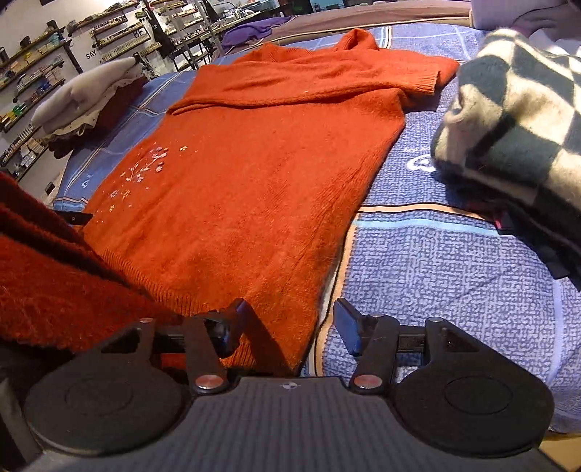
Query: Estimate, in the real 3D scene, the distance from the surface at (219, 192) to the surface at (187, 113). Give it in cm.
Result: 29.6 cm
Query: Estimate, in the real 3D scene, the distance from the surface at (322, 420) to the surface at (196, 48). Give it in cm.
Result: 441.8 cm
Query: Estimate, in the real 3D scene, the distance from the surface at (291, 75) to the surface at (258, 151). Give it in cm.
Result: 19.5 cm
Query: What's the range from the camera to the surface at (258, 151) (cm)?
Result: 27.0 cm
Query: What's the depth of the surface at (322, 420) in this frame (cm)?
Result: 4.5 cm
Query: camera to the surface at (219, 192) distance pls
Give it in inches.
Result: 9.7 in
